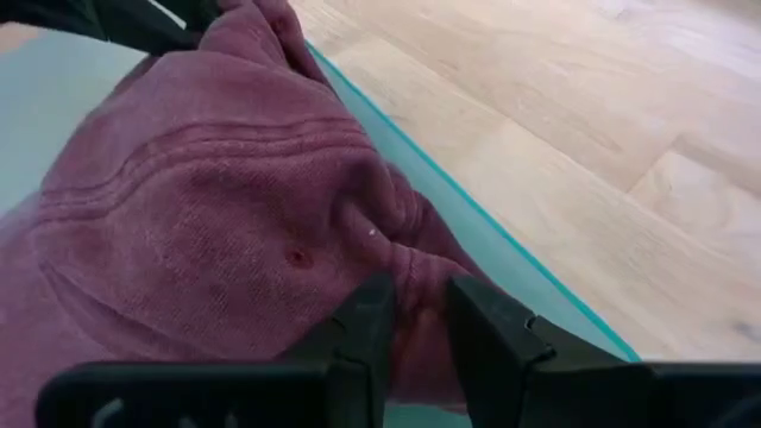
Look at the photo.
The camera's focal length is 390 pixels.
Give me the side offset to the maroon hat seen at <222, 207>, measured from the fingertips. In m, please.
Around 0.05 metres left.

